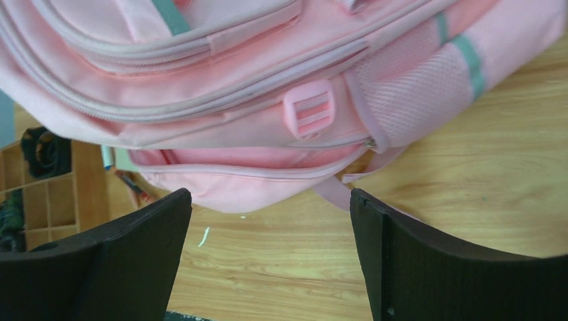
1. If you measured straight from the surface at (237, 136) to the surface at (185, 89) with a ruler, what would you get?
3.8 centimetres.
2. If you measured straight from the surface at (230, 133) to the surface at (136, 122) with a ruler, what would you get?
5.1 centimetres.
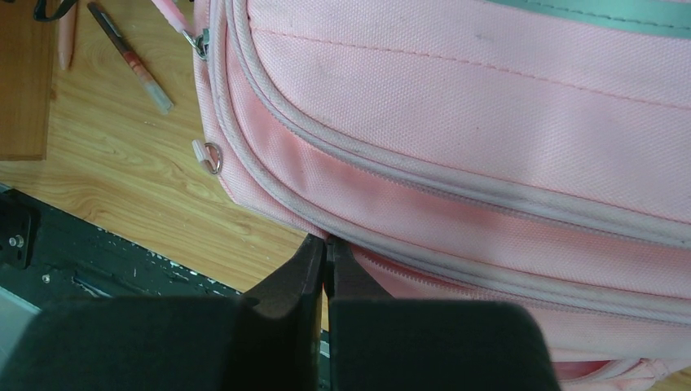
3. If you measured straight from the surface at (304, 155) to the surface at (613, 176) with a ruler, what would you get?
9.2 centimetres.
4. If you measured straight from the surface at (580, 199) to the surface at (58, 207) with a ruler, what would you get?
45.7 centimetres.
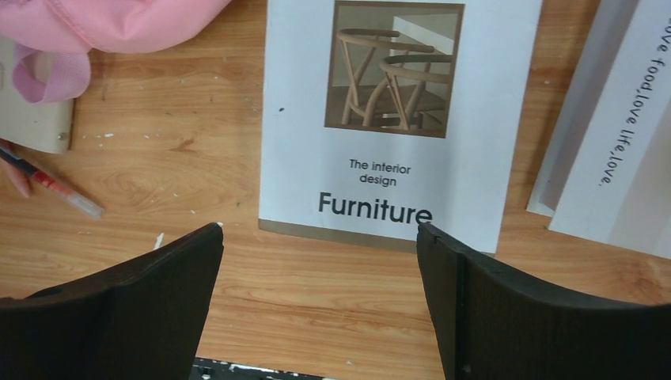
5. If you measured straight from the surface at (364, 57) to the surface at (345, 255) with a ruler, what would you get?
15.1 centimetres.
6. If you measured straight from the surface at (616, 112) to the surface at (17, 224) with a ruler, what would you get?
49.9 centimetres.
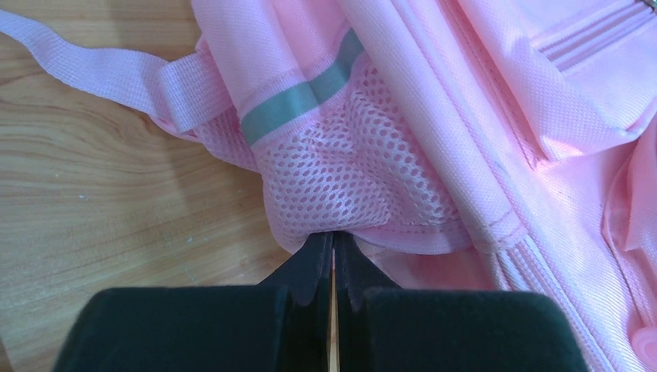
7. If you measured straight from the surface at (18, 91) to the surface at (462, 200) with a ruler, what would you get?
17.5 centimetres.
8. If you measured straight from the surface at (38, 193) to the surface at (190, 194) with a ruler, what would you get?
5.9 centimetres.
